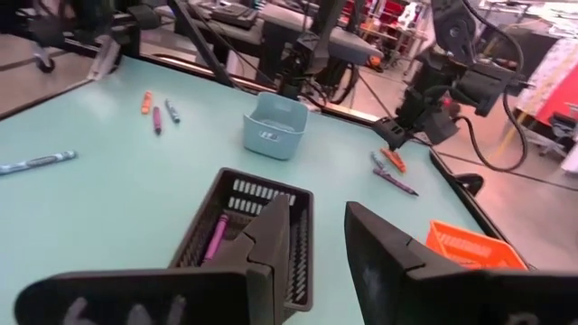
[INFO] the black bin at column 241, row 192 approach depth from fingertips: 22 centimeters
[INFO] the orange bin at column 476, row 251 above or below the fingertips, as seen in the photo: below
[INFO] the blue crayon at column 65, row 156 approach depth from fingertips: 23 centimeters
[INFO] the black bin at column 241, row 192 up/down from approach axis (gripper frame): down by 10 centimeters
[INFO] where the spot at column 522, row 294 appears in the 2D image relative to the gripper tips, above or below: below
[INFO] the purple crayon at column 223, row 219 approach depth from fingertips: 19 centimeters
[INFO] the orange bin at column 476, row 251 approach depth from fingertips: 21 centimeters
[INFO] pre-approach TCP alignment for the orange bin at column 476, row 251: right by 22 centimeters, then down by 18 centimeters
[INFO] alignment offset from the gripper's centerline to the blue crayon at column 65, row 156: left by 28 centimeters, then down by 6 centimeters
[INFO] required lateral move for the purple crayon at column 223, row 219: left
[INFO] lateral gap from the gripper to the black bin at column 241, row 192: left by 7 centimeters
